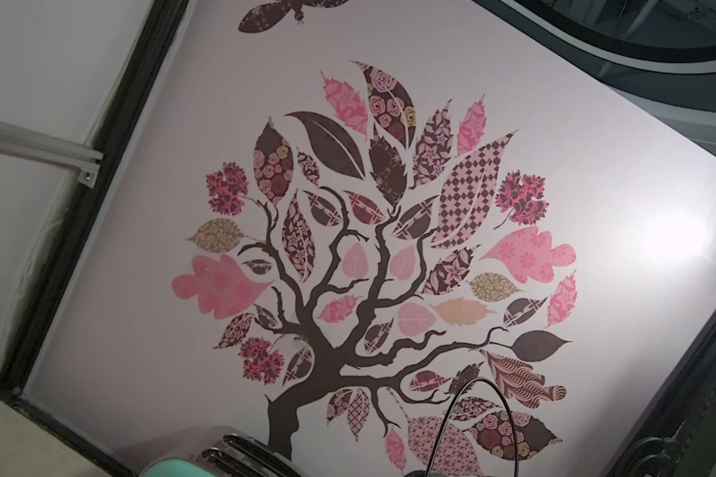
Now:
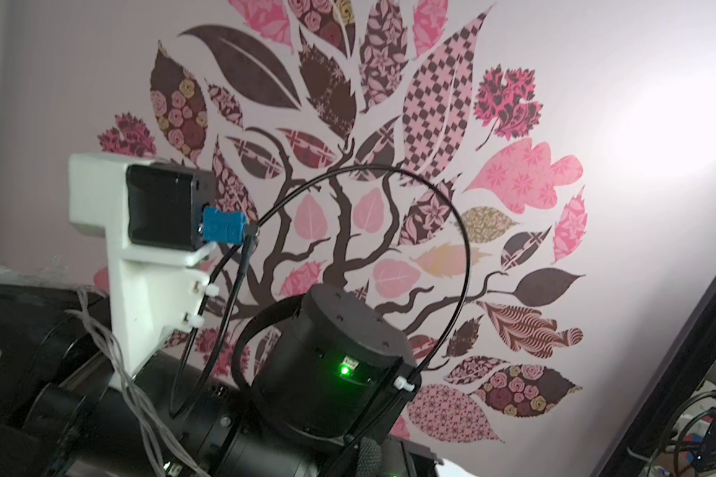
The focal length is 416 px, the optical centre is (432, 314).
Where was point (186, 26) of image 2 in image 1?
[291, 110]
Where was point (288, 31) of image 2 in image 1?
[365, 124]
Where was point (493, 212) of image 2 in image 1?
[502, 278]
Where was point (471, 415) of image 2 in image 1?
[462, 451]
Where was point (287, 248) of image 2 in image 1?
[333, 282]
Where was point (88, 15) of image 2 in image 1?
[222, 92]
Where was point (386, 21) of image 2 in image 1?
[438, 129]
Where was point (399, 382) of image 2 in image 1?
moved
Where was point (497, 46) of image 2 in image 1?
[518, 158]
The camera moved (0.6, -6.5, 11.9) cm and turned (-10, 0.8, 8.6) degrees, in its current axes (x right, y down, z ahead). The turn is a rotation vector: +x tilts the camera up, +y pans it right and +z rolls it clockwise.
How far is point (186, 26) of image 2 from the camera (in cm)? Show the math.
In image 1: (291, 110)
Lens distortion: small, but non-square pixels can throw off triangulation
Estimated depth: about 52.7 cm
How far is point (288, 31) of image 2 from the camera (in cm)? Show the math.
In image 1: (365, 124)
Lens distortion: small, but non-square pixels can throw off triangulation
Estimated depth: about 52.4 cm
